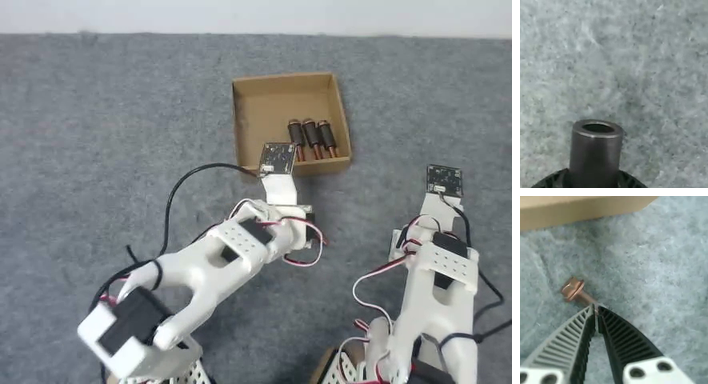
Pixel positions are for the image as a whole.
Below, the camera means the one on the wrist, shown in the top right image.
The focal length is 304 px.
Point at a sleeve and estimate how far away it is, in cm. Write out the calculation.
Location: (596, 160)
Edges: (568, 169), (619, 173)
Size in the image = sqrt((619 - 568)^2 + (173 - 169)^2) = 51 px
True size ≈ 2.0 cm
Depth = focal length * true size / size in the image = 304 * 2.0 / 51 = 11.9 cm
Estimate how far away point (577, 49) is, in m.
0.134
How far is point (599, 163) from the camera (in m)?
0.113
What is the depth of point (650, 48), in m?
0.135
